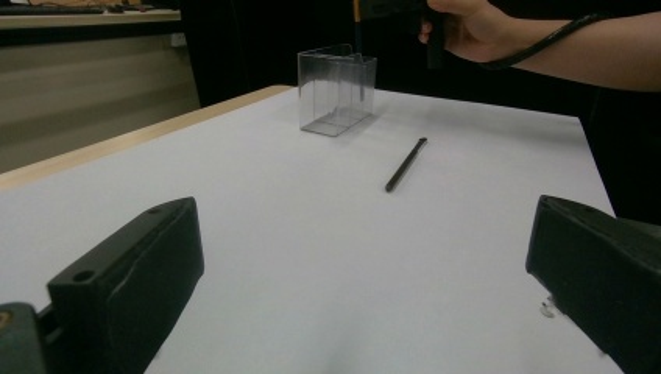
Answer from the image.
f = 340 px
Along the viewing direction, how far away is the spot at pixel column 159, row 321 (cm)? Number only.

7.0

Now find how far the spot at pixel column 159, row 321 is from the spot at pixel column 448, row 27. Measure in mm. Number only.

514

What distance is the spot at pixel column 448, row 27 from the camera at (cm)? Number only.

47.1

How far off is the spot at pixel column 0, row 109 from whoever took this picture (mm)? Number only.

1151

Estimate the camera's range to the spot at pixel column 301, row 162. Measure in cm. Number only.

38.1

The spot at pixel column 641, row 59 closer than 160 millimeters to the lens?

no

